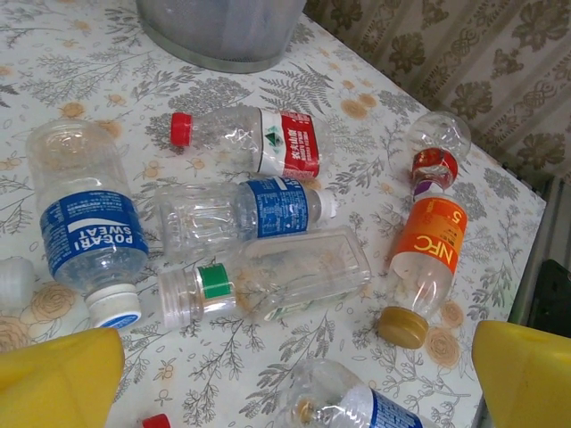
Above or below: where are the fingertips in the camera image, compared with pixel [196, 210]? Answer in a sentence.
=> The fingertips appear below pixel [196, 210] in the camera image.
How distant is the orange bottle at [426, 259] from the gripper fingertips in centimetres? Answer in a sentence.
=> The orange bottle at [426, 259] lies roughly 25.5 centimeters from the fingertips.
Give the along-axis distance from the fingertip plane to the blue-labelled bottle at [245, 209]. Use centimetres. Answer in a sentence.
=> The approach-axis offset between the TCP and the blue-labelled bottle at [245, 209] is 18.2 centimeters.
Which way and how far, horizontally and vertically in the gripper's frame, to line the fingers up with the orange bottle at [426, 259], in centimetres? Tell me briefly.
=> You'd move 12.4 centimeters right and 10.3 centimeters down.
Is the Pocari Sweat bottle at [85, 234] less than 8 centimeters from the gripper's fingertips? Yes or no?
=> No.
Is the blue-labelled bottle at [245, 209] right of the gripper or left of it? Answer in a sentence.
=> The blue-labelled bottle at [245, 209] is positioned to the gripper's left.
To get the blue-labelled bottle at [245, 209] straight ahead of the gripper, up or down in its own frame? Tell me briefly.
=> The gripper should go down.
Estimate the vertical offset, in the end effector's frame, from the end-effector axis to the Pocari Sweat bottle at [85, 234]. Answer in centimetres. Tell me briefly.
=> Shift 3.6 centimeters down.
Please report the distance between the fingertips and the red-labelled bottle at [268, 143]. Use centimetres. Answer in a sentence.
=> From the fingertips, the distance to the red-labelled bottle at [268, 143] comes to 27.9 centimeters.
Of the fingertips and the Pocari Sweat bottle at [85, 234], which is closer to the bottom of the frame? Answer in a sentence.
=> The fingertips are nearer the bottom of the frame than the Pocari Sweat bottle at [85, 234].
